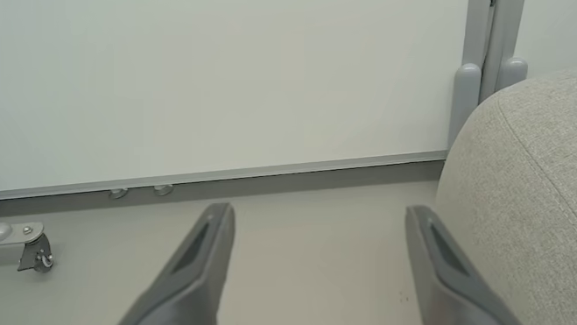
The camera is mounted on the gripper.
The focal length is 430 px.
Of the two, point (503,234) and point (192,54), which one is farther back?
Point (192,54).

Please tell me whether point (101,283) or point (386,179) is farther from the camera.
Point (386,179).

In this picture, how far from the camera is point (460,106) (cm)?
Around 68.7 cm.

